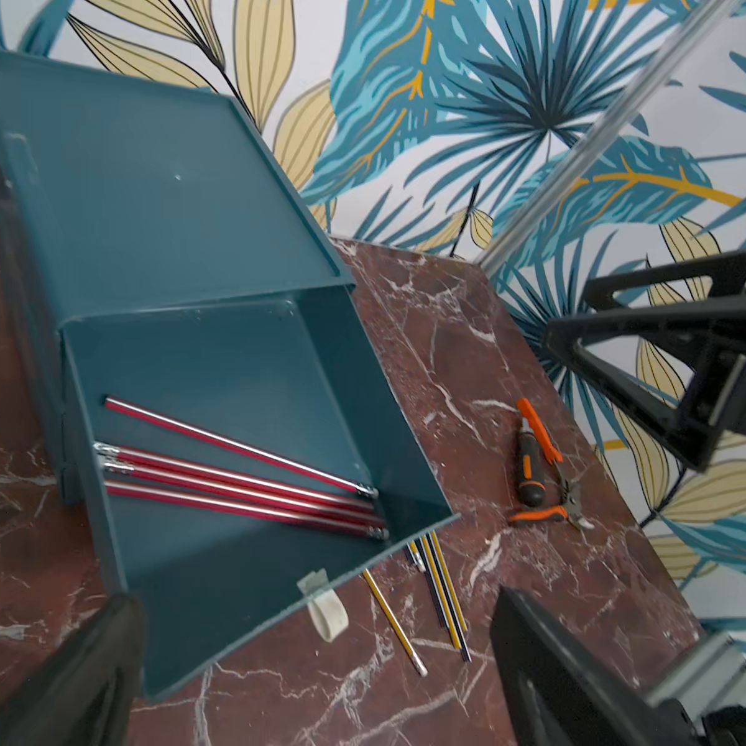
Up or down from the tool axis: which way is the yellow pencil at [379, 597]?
Down.
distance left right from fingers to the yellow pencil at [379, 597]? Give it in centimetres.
Right by 6.1 cm.
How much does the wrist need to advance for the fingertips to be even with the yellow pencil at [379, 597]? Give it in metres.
Approx. 0.215 m.
